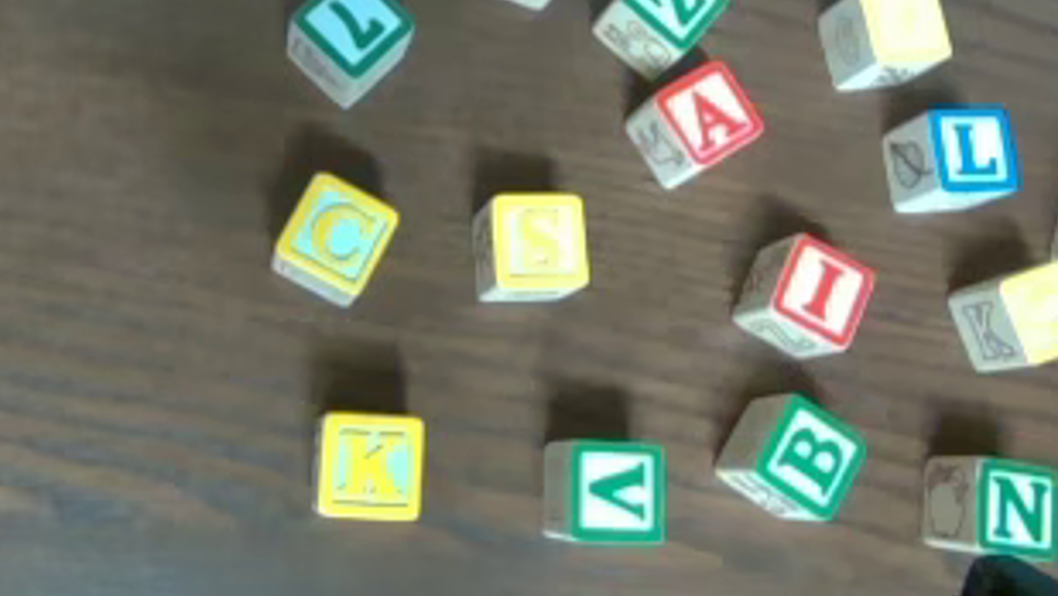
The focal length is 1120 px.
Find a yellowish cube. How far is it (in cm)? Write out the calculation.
Position in the image: (368, 443)
Opposite edges: (316, 465), (422, 465)
Span in the image = 422 - 316 = 106 px
Real span ≈ 3.2 cm
Distance = focal length * real span / span in the image = 1120 * 3.2 / 106 = 33.8 cm
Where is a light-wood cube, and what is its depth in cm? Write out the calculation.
Position in the image: (1022, 313)
Opposite edges: (1009, 274), (1039, 365)
Span in the image = sqrt((1039 - 1009)^2 + (365 - 274)^2) = 96 px
Real span ≈ 3.2 cm
Distance = focal length * real span / span in the image = 1120 * 3.2 / 96 = 37.3 cm
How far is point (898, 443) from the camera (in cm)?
38.9
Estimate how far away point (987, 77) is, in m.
0.426
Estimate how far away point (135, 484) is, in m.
0.348
